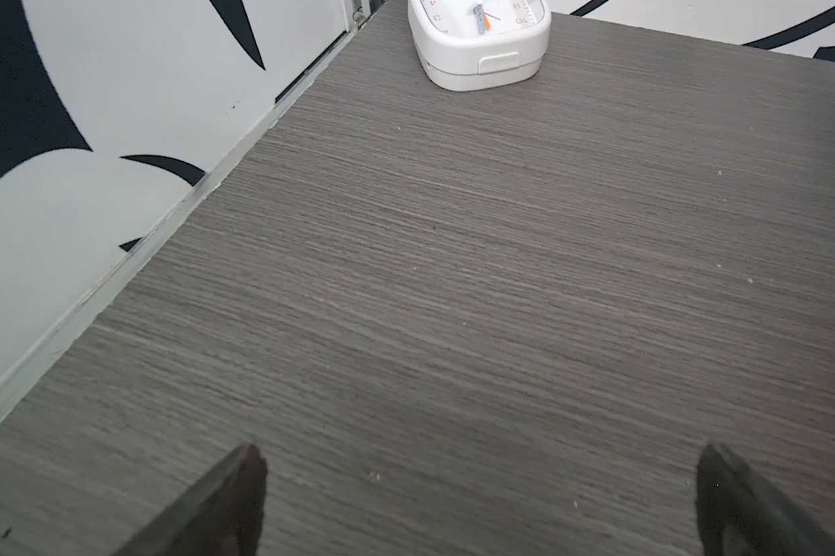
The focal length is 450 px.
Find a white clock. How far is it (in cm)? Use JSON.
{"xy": [479, 14], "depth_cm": 30.6}
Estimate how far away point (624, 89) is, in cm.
31.8
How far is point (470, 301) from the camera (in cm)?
20.6
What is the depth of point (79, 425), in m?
0.168
